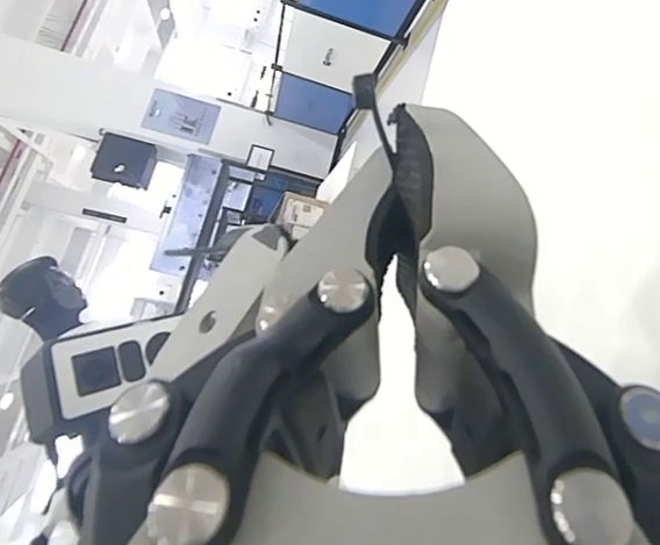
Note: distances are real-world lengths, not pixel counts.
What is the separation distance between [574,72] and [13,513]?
29.459 feet

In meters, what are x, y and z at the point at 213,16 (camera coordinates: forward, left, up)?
(6.545, 1.477, 3.341)

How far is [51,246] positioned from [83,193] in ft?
2.643

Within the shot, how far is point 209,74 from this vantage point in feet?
21.920

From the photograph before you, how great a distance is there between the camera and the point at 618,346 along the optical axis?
0.214 m

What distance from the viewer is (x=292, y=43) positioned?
13.026ft

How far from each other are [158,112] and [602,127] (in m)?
5.548

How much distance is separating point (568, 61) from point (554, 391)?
0.279 metres

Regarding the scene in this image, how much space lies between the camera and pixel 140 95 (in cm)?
518.9

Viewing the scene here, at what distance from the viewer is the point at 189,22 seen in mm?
6537

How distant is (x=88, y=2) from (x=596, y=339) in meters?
7.411

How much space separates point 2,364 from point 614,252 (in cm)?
834.2

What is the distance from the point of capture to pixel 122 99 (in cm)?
515.6

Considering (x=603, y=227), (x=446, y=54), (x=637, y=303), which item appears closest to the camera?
(x=637, y=303)

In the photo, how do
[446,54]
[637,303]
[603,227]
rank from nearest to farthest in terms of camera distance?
[637,303] → [603,227] → [446,54]

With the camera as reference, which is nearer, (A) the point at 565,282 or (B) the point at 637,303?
(B) the point at 637,303

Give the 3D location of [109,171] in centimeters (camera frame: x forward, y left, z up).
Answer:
(569.8, 221.3, 110.6)

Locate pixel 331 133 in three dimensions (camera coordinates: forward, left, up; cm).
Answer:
(537.2, -7.6, 148.3)

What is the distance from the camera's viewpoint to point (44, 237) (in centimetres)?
700.8

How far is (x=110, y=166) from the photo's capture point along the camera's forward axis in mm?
5665

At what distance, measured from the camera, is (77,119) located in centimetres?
509.1

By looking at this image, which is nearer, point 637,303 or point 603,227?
point 637,303
